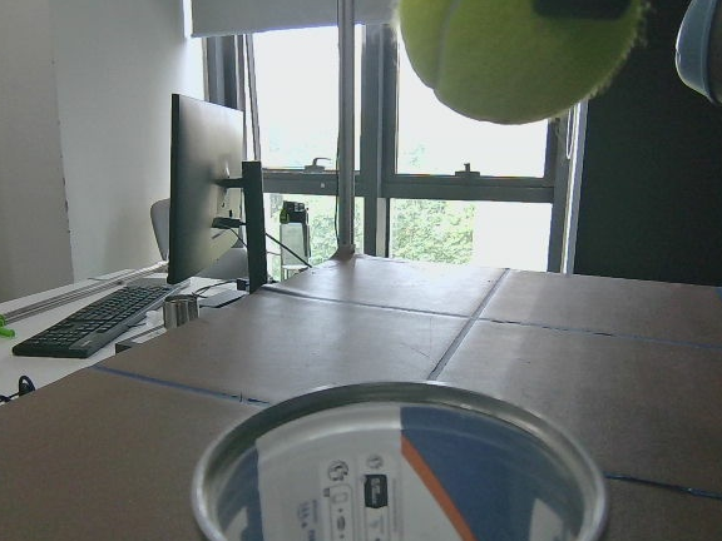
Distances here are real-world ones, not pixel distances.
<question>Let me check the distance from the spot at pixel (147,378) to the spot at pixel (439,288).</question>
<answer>roughly 59.7 cm</answer>
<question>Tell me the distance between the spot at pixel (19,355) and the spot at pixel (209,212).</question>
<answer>roughly 42.4 cm</answer>
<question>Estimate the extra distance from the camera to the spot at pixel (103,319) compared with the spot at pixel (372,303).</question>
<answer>roughly 15.8 cm</answer>
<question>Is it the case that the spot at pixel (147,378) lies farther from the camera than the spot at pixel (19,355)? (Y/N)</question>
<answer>N</answer>
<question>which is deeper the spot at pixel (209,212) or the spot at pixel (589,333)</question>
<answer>the spot at pixel (209,212)</answer>
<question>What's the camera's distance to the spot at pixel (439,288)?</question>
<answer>roughly 111.6 cm</answer>
